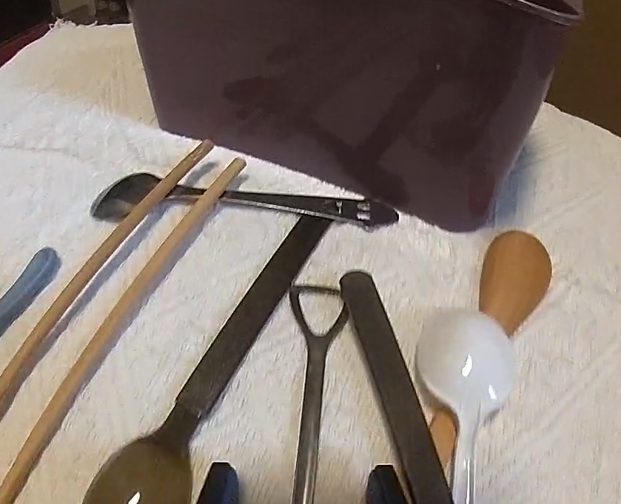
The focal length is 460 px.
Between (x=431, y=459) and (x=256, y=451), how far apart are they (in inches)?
2.11

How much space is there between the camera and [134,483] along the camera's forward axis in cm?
11.7

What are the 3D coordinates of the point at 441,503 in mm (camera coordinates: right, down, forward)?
(39, 70, 112)

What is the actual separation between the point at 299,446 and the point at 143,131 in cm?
18.6

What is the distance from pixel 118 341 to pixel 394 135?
0.128 metres

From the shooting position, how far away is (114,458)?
0.401 ft

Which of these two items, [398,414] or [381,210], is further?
[381,210]

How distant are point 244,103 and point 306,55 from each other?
43 millimetres

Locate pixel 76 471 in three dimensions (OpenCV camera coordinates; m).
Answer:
(-0.077, 0.067, 0.121)

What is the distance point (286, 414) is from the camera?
13.7 cm

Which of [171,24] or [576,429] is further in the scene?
[171,24]

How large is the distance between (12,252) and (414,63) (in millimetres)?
185

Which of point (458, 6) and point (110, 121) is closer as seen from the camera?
point (458, 6)

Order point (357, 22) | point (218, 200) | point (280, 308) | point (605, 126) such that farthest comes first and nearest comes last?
point (605, 126) → point (218, 200) → point (280, 308) → point (357, 22)

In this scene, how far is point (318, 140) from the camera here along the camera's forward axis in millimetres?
191

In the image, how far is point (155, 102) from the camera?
0.222 meters

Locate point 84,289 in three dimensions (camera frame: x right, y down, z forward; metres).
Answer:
(-0.091, 0.012, 0.167)

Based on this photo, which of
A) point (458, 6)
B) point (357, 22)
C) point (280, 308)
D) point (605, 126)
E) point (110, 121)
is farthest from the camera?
point (605, 126)

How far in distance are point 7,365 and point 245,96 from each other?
148mm

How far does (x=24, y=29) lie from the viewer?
5.710 ft

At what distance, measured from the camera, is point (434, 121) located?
158mm

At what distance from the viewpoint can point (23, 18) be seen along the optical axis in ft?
5.574

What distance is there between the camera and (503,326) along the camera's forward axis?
0.155 m
